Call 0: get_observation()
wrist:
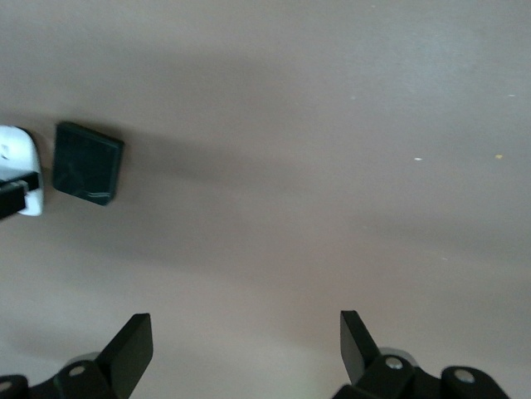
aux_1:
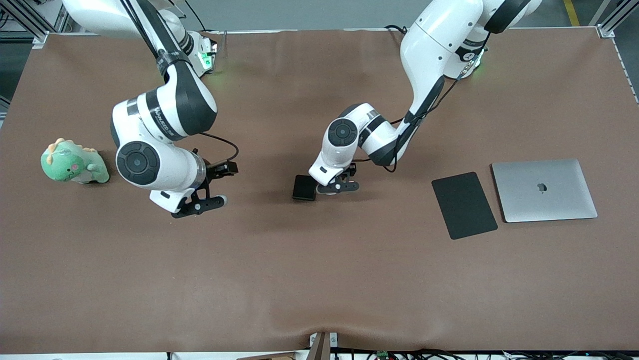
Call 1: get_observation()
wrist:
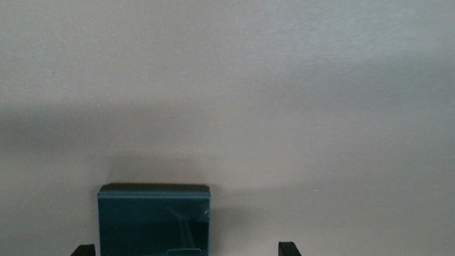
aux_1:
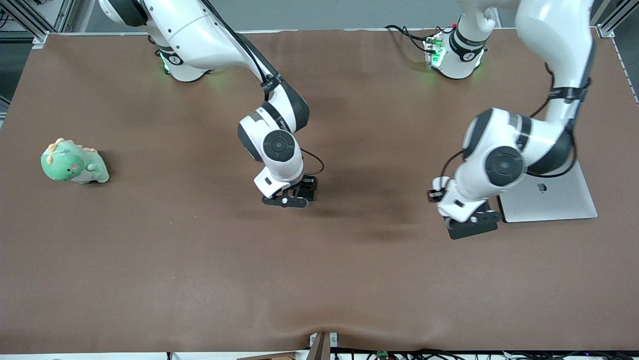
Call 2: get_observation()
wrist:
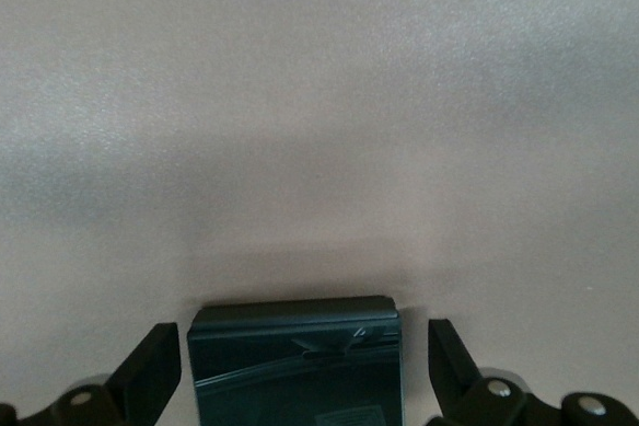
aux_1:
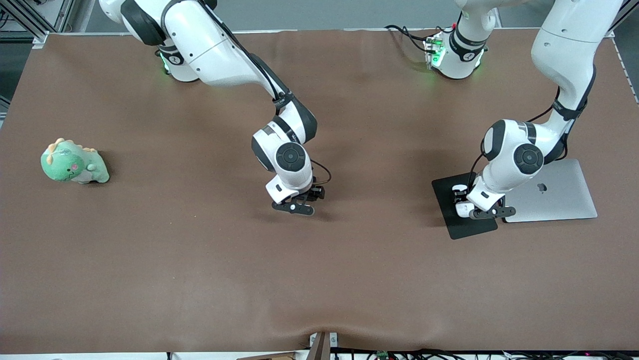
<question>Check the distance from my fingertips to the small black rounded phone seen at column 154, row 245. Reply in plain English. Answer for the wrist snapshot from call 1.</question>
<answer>From the end effector fingertips to the small black rounded phone seen at column 154, row 245 it is 1.6 inches.</answer>
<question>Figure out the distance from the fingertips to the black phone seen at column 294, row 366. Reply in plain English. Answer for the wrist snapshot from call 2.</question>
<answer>Measured from the fingertips, the black phone seen at column 294, row 366 is 1.0 inches away.</answer>
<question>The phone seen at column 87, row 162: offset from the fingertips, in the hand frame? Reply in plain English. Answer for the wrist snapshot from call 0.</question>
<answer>Measured from the fingertips in the gripper frame, the phone seen at column 87, row 162 lies 7.6 inches left, 3.1 inches up and 8.5 inches forward.</answer>
